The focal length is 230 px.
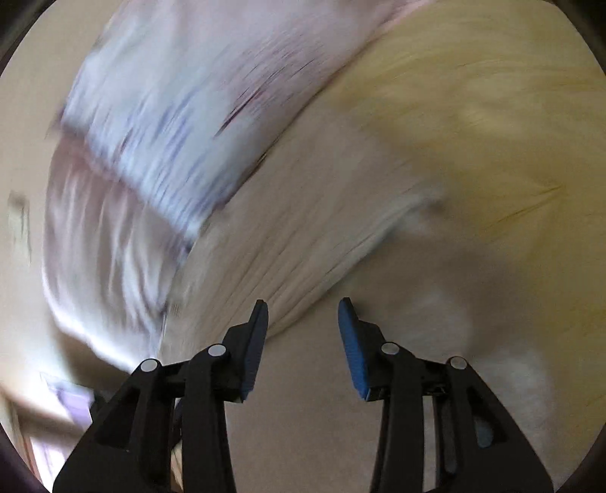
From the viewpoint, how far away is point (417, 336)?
0.096 m

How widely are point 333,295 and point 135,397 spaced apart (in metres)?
0.118

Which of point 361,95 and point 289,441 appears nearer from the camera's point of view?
point 289,441

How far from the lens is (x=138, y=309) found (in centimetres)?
34.4

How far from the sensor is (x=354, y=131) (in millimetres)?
166

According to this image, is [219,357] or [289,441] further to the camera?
[289,441]

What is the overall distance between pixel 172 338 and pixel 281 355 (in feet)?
0.988

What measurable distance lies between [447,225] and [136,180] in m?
0.337

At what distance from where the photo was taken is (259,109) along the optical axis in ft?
0.652

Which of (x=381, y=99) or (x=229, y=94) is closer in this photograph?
(x=381, y=99)

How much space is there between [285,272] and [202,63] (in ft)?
0.710

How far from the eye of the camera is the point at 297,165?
0.640 ft

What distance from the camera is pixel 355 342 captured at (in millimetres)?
86

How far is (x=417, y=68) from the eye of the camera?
0.133m

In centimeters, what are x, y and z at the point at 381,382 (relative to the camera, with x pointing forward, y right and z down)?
(6.6, 2.7, 4.6)

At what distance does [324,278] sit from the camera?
0.147 m

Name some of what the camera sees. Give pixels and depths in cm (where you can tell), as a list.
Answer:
- yellowish bed sheet (492, 114)
- beige knit (303, 235): 16.9 cm

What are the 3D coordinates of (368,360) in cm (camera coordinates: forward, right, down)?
(7.5, 2.4, 4.2)
